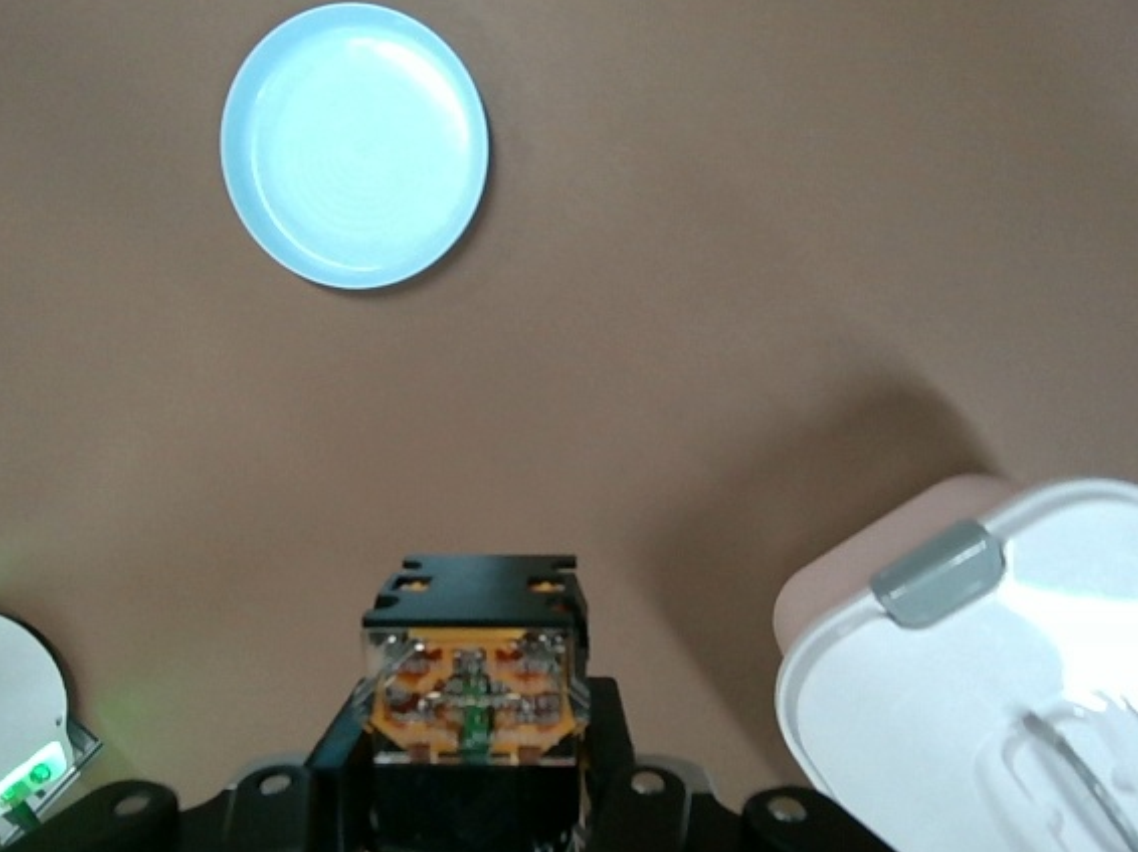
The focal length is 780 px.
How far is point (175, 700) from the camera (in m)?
0.639
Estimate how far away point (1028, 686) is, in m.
0.416
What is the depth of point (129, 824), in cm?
10.5
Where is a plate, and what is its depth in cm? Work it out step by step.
Location: (354, 147)
Opposite edges: (256, 48), (453, 245)
Apparent span = sqrt((453 - 256)^2 + (245 - 48)^2) = 279 px
Actual span ≈ 18.9 cm
Distance from the camera = focal length * actual span / apparent span = 780 * 18.9 / 279 = 52.8 cm
